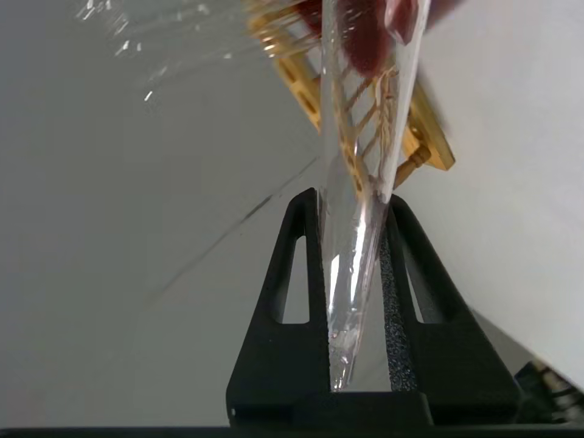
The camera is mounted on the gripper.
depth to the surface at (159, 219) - 0.530 m
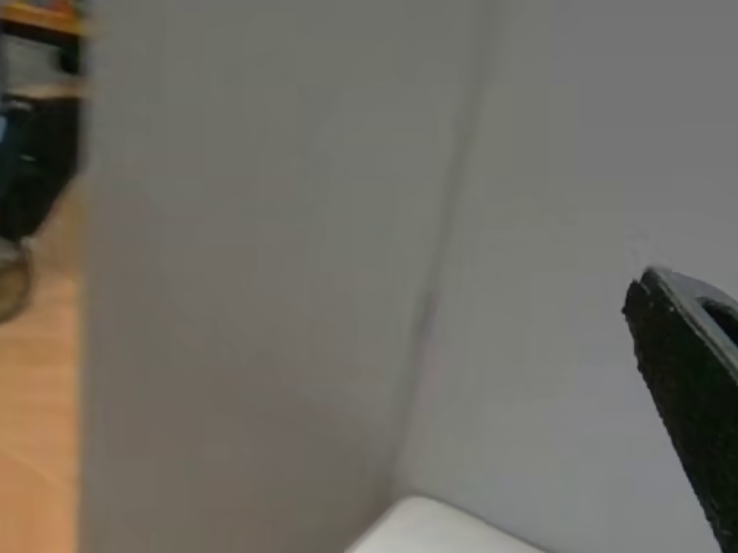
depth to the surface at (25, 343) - 2.563 m
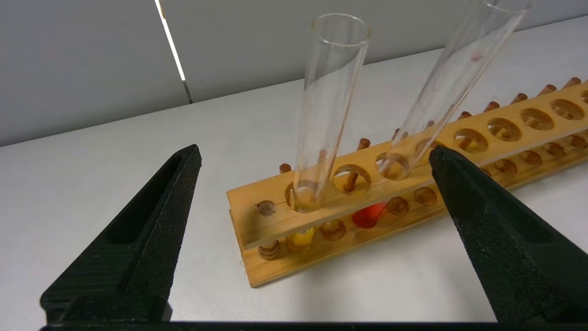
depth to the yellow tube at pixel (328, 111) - 0.109 m
